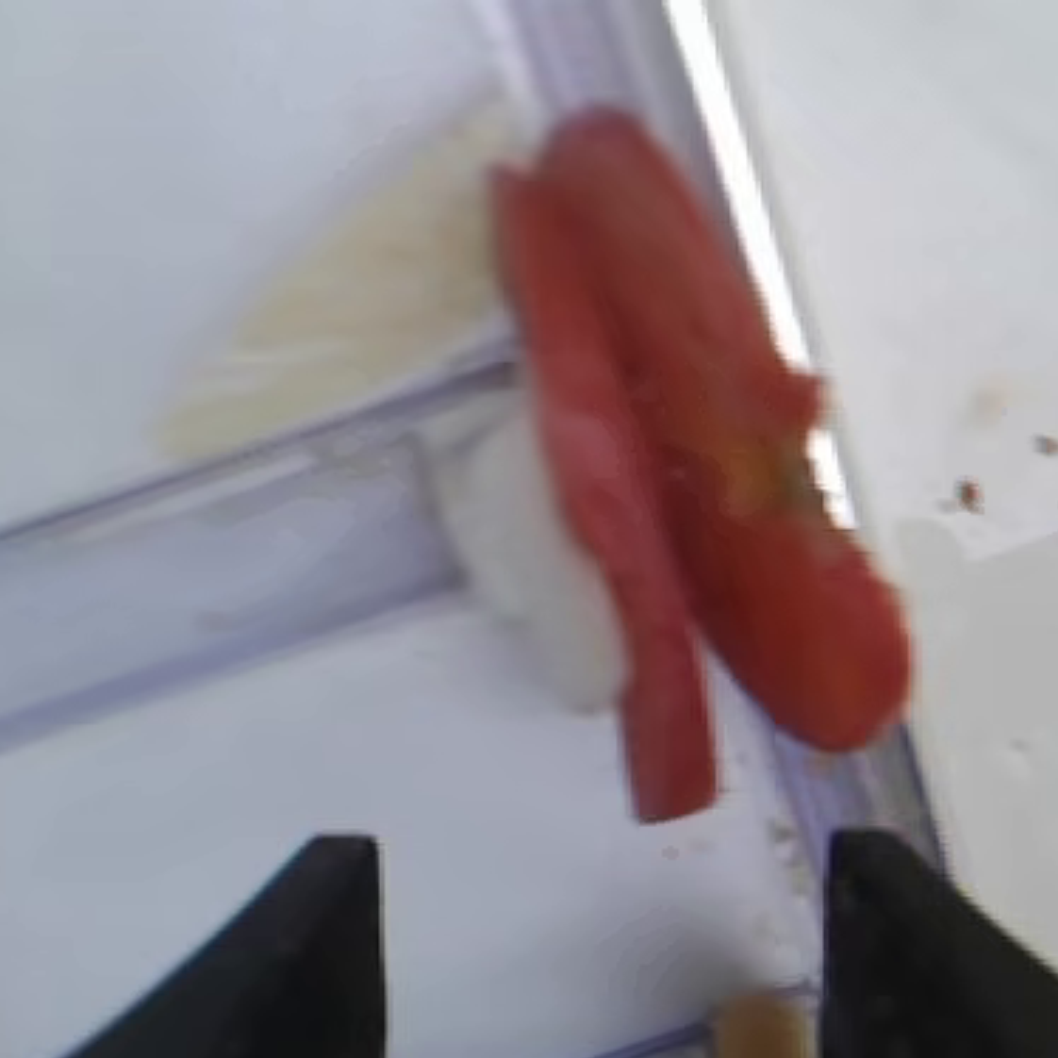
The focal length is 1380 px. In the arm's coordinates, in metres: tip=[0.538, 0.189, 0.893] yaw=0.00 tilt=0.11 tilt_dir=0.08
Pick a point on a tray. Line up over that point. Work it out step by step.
Tray: at (1019, 369)
Spot straight below the gripper: (542, 643)
Gap right in the picture: about 0.082 m
Gap up in the picture: about 0.025 m
Picture right, in the arm's axes = (cos(yaw), sin(yaw)) = (cos(0.00), sin(0.00)) = (1.000, 0.000)
Picture up, in the arm's axes = (-sin(yaw), cos(yaw)) = (0.000, 1.000)
Move = gap right * picture right + gap up * picture up = 0.082 * (1.000, 0.000) + 0.025 * (0.000, 1.000) = (0.082, 0.025) m
Goal = tip + move = (0.538, 0.189) + (0.082, 0.025) = (0.620, 0.214) m
Distance to move = sqrt(0.082^2 + 0.025^2) = 0.086 m
Lined up before moving (within 0.02 m)? 0.086 >= 0.02, so no
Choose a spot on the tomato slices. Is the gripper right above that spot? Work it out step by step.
Tomato slices: at (694, 581)
Spot straight below the gripper: (542, 643)
Gap right in the picture: about 0.021 m
Gap up in the picture: about 0.008 m
Picture right, in the arm's axes = (cos(yaw), sin(yaw)) = (cos(0.00), sin(0.00)) = (1.000, 0.000)
Picture up, in the arm's axes = (-sin(yaw), cos(yaw)) = (0.000, 1.000)
Move = gap right * picture right + gap up * picture up = 0.021 * (1.000, 0.000) + 0.008 * (0.000, 1.000) = (0.021, 0.008) m
Goal = tip + move = (0.538, 0.189) + (0.021, 0.008) = (0.559, 0.197) m
Distance to move = sqrt(0.021^2 + 0.008^2) = 0.022 m
Lined up (within 0.02 m)? 0.022 >= 0.02, so no
